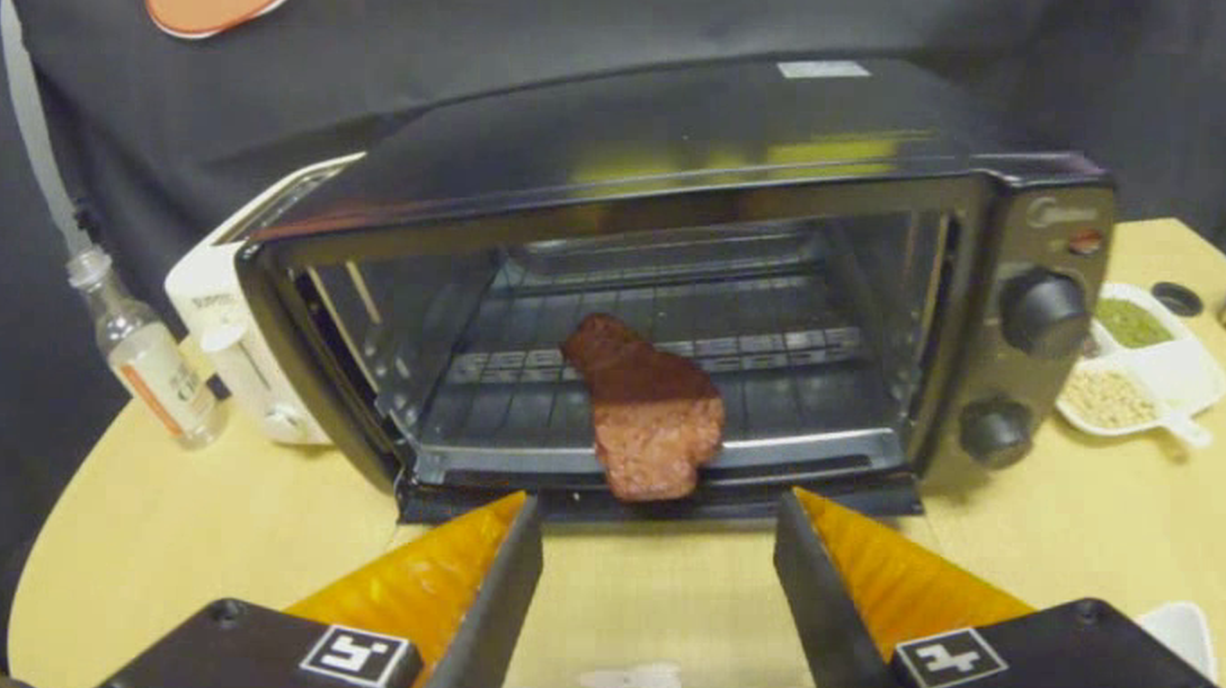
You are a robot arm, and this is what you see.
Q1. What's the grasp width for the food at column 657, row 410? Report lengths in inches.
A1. 2 inches.

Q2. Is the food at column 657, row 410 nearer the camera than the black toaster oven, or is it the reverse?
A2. The black toaster oven.

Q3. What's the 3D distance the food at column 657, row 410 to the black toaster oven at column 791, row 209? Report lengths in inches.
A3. 5 inches.

